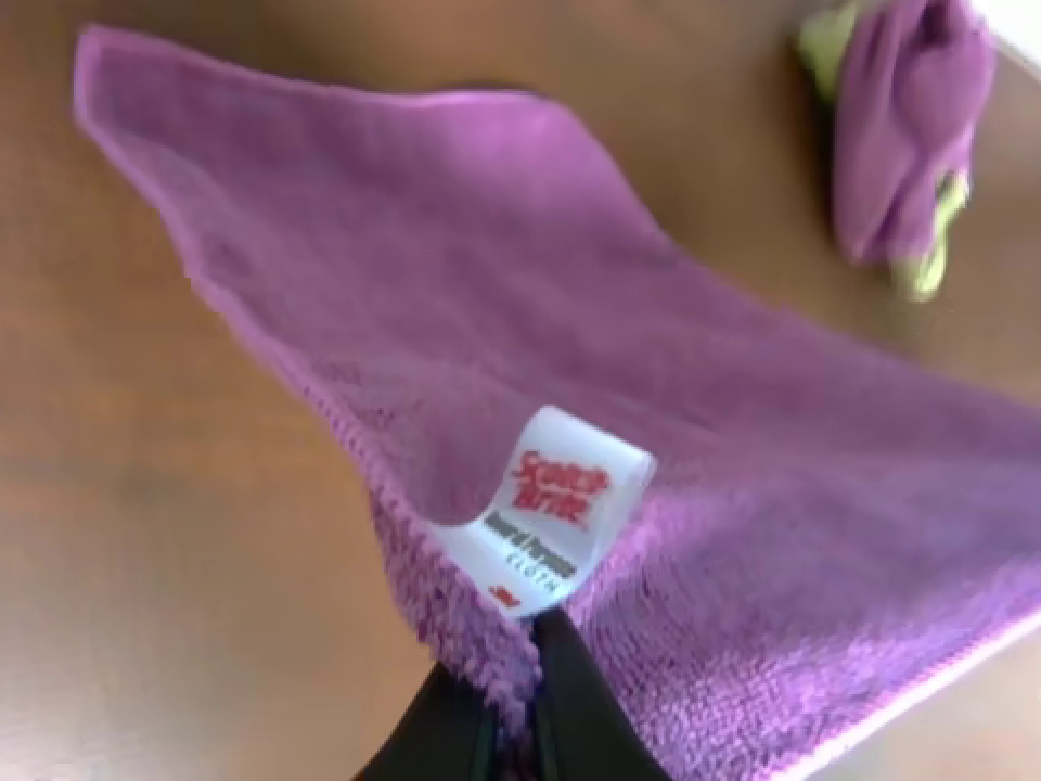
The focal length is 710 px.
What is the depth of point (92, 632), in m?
0.228
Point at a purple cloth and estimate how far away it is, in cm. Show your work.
Location: (920, 55)
Endpoints: (836, 122), (972, 137)
Apparent span = sqrt((972 - 836)**2 + (137 - 122)**2) = 137 px
Physical span ~ 9.1 cm
Depth = focal length * physical span / apparent span = 710 * 9.1 / 137 = 47.2 cm
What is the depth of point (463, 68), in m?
0.304
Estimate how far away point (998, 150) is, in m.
0.656
